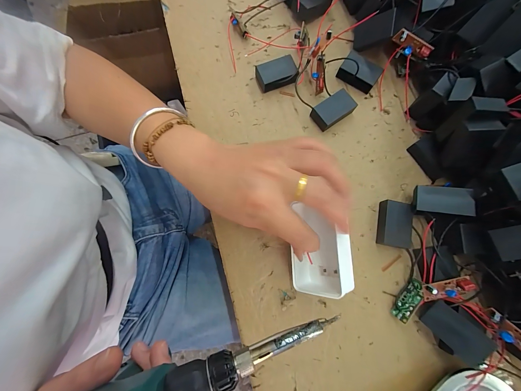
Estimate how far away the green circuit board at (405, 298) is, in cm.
22.5
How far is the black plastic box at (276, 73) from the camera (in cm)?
27.9
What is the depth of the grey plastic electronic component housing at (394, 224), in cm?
24.2
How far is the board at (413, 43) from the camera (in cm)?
25.4
